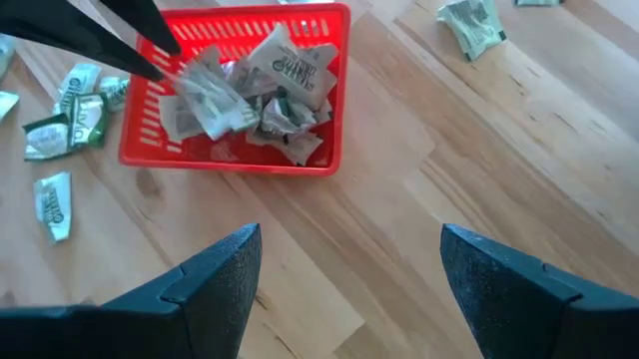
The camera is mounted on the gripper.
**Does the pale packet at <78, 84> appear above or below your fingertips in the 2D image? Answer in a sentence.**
In the 2D image, the pale packet at <78, 84> is above the fingertips.

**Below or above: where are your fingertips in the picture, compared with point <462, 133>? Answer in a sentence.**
In the picture, the fingertips are below point <462, 133>.

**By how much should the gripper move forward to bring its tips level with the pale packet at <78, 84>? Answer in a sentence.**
Ignoring sideways offset, the pale packet at <78, 84> is ahead of the fingertips along the gripper's pointing direction by 22 cm.

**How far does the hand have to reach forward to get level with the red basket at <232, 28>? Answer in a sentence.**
In the pointing direction, the distance still to close between the jaws and the red basket is 17 cm.

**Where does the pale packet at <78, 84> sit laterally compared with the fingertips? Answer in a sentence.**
The lateral move that lines the hand up with the pale packet at <78, 84> is 24 cm to the left.

